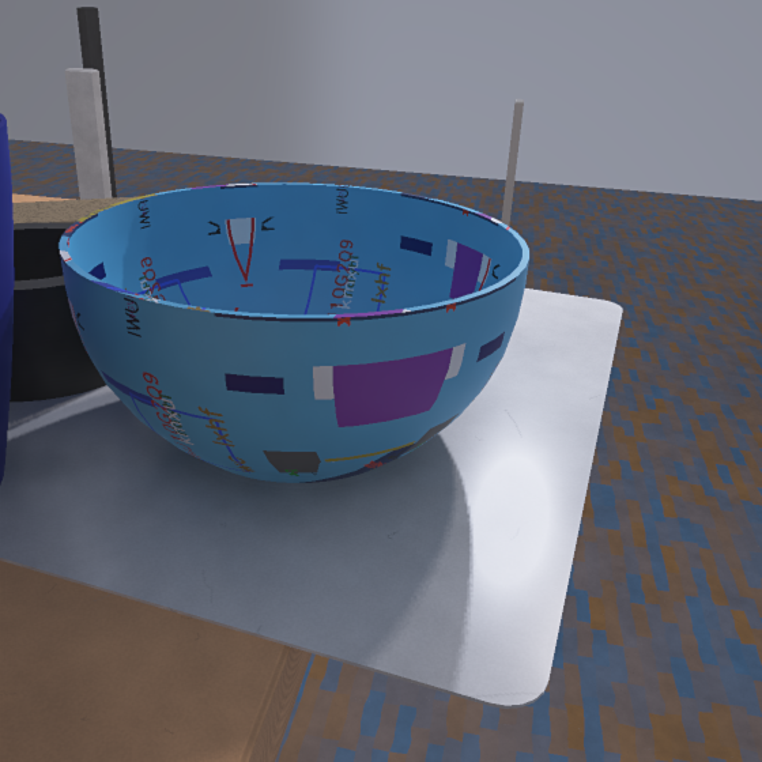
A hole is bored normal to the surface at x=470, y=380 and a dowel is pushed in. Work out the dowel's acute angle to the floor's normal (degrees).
75
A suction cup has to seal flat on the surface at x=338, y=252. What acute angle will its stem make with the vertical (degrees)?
77
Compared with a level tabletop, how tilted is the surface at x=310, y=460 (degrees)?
55
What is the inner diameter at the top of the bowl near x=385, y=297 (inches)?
6.3
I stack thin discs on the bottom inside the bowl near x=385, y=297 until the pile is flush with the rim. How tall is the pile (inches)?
2.9
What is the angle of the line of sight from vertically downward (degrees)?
64
